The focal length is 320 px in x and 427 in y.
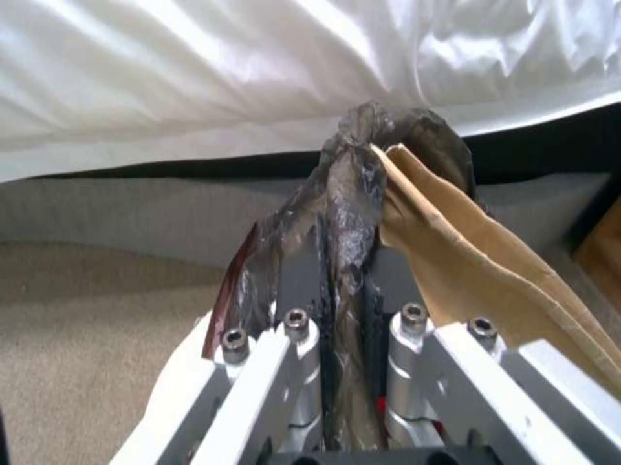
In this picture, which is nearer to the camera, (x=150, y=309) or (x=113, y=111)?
(x=113, y=111)

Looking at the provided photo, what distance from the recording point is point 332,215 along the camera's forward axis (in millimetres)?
132

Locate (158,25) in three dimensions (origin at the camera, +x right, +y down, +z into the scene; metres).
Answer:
(-0.150, -0.158, 0.314)

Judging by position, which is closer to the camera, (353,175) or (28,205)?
(353,175)

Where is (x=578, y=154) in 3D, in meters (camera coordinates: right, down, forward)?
(0.497, -0.114, 0.579)

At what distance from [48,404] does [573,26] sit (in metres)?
0.85

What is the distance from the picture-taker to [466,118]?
436 millimetres

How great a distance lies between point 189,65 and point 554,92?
477 mm

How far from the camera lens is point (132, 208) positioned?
21.88 inches

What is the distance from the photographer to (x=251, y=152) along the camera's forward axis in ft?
1.36

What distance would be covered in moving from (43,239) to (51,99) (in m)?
0.38

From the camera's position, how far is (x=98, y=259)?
628 millimetres

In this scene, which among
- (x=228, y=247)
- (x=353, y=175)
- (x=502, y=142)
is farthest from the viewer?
(x=228, y=247)

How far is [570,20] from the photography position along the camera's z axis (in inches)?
15.56

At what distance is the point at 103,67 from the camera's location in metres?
0.34

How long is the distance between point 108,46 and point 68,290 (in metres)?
0.42

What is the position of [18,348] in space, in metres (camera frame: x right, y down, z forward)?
(-0.487, 0.142, 0.528)

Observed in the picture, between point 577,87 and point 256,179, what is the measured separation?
47.7 centimetres

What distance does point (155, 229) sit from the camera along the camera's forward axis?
583mm

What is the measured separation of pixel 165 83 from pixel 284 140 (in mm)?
144

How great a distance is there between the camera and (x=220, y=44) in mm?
331

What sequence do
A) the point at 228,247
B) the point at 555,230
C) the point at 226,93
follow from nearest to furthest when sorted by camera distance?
1. the point at 226,93
2. the point at 228,247
3. the point at 555,230

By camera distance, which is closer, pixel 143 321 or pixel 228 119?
pixel 228 119
